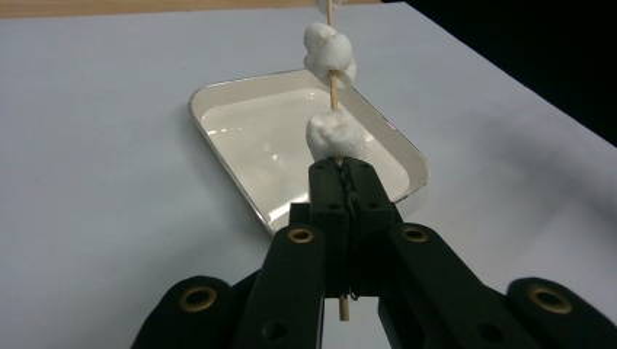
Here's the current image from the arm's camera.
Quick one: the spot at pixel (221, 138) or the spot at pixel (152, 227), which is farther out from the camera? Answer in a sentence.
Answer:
The spot at pixel (221, 138) is deeper.
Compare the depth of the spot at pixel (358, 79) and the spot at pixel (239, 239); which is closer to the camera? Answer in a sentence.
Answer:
The spot at pixel (239, 239) is nearer.
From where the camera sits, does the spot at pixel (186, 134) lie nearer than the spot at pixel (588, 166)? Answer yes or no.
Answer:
yes
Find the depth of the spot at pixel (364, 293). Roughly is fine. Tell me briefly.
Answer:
About 0.08 m from the camera.
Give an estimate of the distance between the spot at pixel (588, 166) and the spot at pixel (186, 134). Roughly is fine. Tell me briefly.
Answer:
Straight line: 0.44 m.
